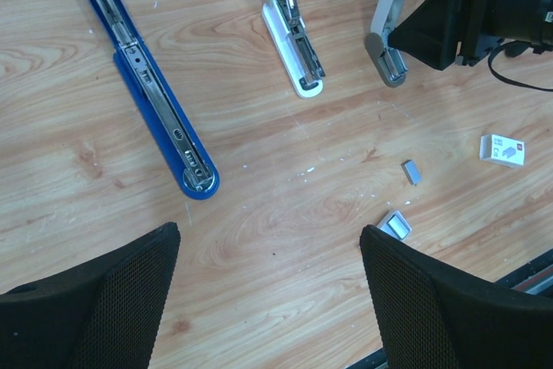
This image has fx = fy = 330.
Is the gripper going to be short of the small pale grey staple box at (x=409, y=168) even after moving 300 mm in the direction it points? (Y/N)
N
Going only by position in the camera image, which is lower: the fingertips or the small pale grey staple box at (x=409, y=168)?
the fingertips
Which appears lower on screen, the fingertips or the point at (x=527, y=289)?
the point at (x=527, y=289)
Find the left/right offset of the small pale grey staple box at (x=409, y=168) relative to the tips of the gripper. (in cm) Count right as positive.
15.8
